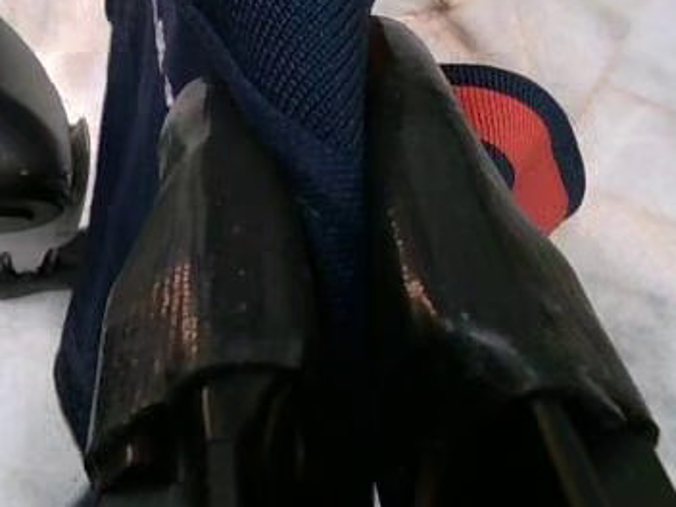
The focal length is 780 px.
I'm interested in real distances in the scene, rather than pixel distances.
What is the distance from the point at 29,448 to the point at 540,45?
2.488ft

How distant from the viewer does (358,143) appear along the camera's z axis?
0.063 meters

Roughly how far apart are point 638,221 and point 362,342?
0.935 meters

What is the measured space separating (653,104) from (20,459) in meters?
0.829

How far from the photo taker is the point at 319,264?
2.40 inches

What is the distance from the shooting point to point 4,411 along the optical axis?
2.535 ft

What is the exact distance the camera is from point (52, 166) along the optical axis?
451mm

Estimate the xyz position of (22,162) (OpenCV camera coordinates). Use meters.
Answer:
(-0.181, -0.051, 0.422)

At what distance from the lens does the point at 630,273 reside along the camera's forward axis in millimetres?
913

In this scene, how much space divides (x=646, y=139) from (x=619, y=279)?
0.603 ft

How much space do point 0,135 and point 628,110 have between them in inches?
31.49

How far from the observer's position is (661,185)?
37.53 inches

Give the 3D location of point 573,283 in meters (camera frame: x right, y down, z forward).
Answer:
(0.019, 0.002, 0.068)

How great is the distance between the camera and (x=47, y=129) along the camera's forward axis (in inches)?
16.78

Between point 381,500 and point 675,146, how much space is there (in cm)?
99.4

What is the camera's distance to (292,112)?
63 mm

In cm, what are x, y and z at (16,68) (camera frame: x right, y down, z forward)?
(-16.7, -9.5, 37.7)

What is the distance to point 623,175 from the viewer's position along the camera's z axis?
950mm
